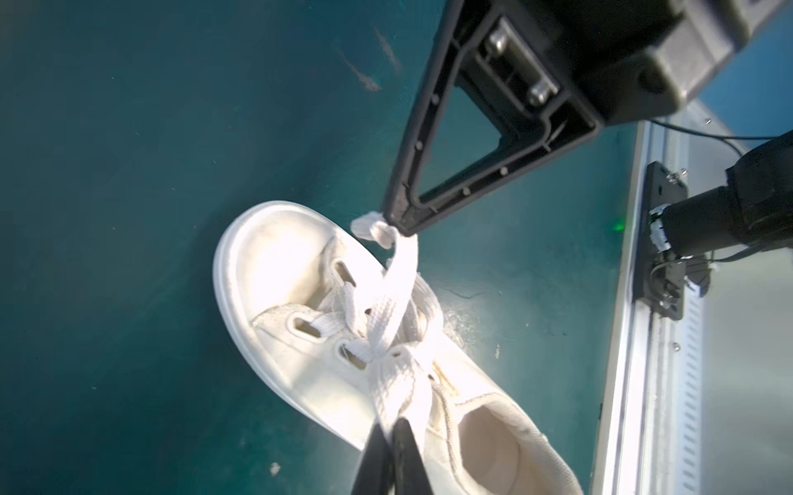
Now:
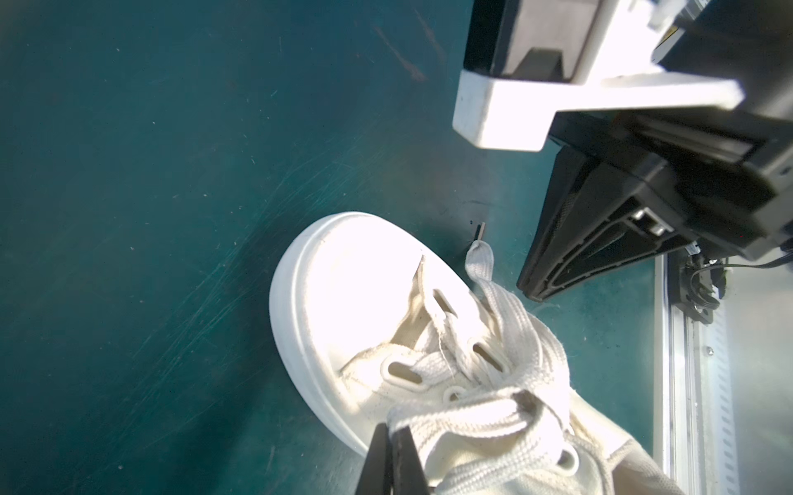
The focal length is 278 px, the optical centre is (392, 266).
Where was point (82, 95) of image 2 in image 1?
[84, 113]
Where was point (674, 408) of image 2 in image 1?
[627, 399]
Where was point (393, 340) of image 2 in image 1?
[302, 303]
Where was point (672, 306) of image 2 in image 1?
[636, 301]
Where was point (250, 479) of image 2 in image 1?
[194, 410]
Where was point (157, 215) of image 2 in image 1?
[135, 203]
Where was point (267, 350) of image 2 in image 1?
[215, 311]
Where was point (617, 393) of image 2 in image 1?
[560, 378]
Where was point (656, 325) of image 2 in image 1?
[615, 319]
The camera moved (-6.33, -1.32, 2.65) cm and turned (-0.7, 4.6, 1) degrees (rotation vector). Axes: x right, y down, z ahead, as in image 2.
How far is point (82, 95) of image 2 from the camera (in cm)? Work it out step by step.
Match in image 1: (84, 113)
Lens distortion: small, but non-square pixels can throw off triangulation
Depth: about 13.5 cm
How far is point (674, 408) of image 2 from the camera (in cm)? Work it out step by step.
Match in image 1: (627, 399)
Lens distortion: small, but non-square pixels can throw off triangulation
Depth: about 27.7 cm
